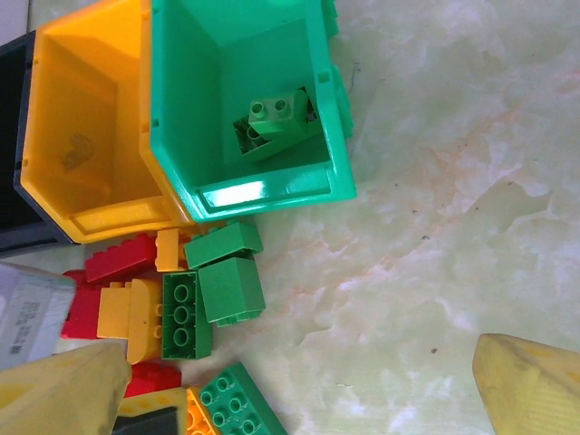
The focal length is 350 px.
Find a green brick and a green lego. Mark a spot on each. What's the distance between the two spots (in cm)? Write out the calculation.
Green brick: at (230, 285), depth ≈ 24.4 cm
Green lego: at (186, 340), depth ≈ 26.7 cm
Offset in the image plane ≈ 6.0 cm
Depth offset = 26.7 - 24.4 = 2.3 cm
Distance = √(offset in the image plane² + depth offset²) = √(6.0² + 2.3²) = 6.4 cm
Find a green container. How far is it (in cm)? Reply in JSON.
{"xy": [227, 54], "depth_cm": 31.6}
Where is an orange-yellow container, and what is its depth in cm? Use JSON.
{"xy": [91, 171], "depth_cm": 31.6}
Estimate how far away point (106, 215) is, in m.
0.28
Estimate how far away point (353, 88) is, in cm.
27.3
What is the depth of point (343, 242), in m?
0.25
